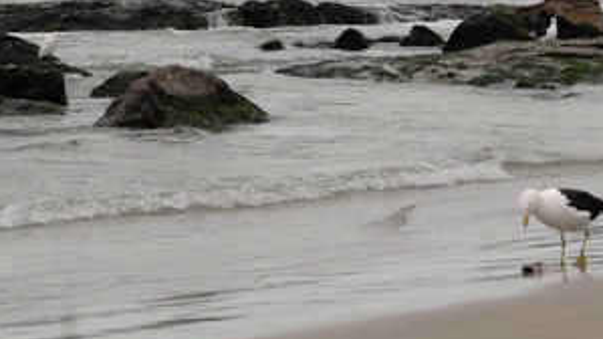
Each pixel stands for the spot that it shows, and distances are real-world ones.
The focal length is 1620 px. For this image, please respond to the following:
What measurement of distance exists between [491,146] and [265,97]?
265 inches

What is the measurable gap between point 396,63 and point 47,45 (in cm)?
602

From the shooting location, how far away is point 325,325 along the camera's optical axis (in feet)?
27.2

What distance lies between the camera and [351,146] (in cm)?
1805

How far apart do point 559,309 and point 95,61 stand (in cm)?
2498

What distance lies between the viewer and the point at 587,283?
30.8 feet

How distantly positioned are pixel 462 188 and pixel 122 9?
101 ft

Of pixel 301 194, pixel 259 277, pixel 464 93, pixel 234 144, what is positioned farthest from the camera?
pixel 464 93

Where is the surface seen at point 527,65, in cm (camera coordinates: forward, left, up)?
(2676, -373, 172)

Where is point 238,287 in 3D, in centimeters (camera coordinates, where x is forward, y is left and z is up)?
(995, 38, -72)

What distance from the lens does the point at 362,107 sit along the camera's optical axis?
22336 mm

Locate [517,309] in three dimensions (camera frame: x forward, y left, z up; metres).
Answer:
(8.57, -1.14, -0.74)

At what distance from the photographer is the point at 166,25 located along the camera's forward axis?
4460 cm

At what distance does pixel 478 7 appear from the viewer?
188ft

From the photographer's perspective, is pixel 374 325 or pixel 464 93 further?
pixel 464 93

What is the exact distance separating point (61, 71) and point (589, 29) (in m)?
12.2

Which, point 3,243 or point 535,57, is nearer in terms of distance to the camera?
point 3,243

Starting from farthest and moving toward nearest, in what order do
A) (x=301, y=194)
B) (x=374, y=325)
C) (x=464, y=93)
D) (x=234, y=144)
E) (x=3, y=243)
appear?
(x=464, y=93), (x=234, y=144), (x=301, y=194), (x=3, y=243), (x=374, y=325)

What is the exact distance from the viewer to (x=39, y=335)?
8.53 metres

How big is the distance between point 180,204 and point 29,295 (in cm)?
418

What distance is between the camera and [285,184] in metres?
15.0

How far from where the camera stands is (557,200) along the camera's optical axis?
10.5 metres

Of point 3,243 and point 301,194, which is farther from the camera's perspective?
point 301,194
